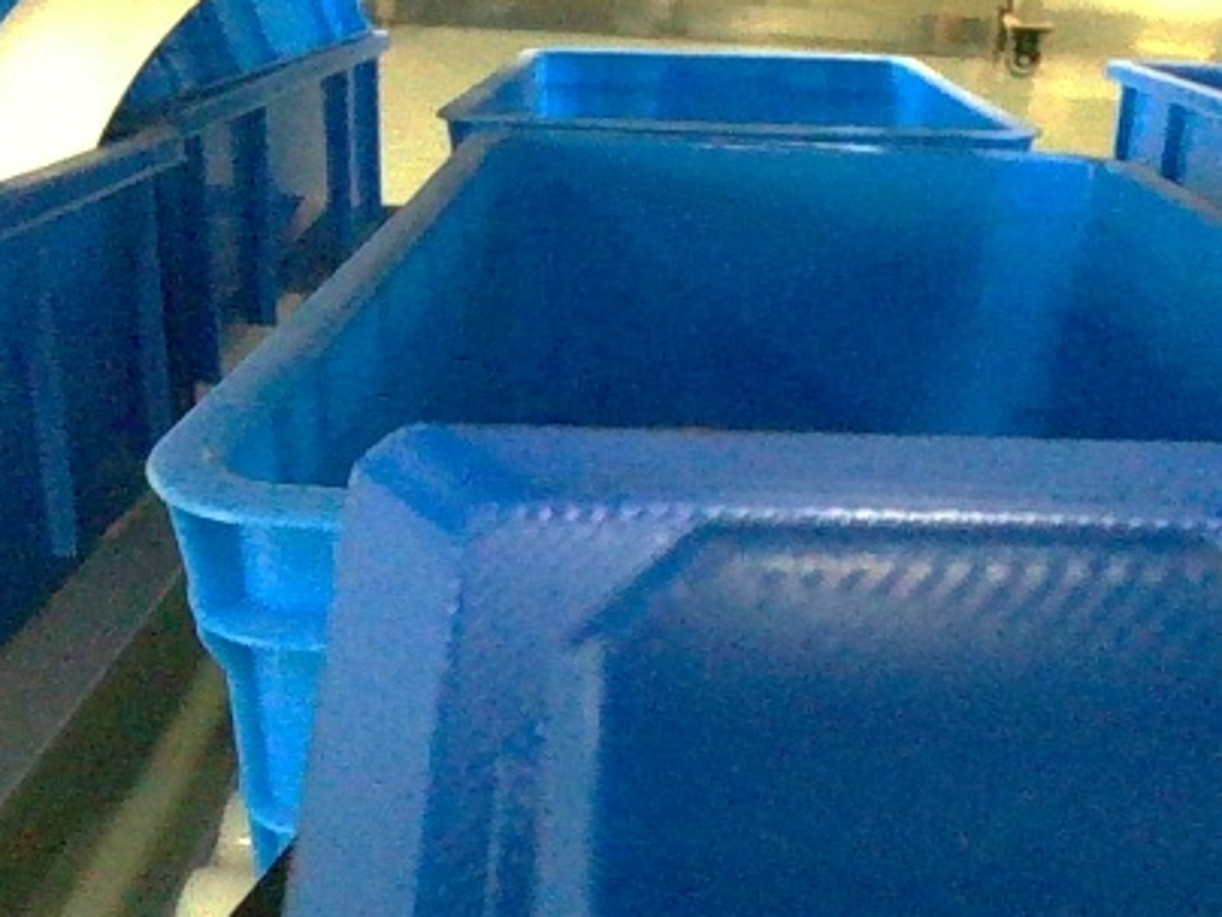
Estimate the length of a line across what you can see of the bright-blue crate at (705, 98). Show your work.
True size ≈ 31.9 cm
Opposite edges: (464, 95), (984, 102)
Size in pixels = √((984 − 464)² + (102 − 95)²) = 520 px
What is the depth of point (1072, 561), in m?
0.08
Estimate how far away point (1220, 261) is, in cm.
45.9
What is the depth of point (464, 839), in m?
0.07
